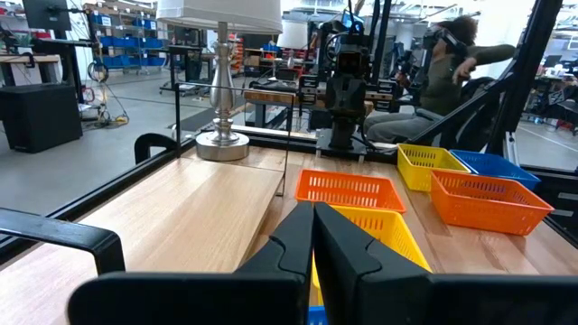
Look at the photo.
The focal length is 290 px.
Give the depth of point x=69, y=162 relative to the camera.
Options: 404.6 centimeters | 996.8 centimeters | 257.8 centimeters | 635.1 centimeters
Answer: 257.8 centimeters
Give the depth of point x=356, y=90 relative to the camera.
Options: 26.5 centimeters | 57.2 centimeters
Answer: 57.2 centimeters
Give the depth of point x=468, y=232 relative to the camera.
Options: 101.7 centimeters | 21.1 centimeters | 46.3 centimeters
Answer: 46.3 centimeters
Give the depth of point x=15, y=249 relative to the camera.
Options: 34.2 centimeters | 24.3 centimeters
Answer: 34.2 centimeters
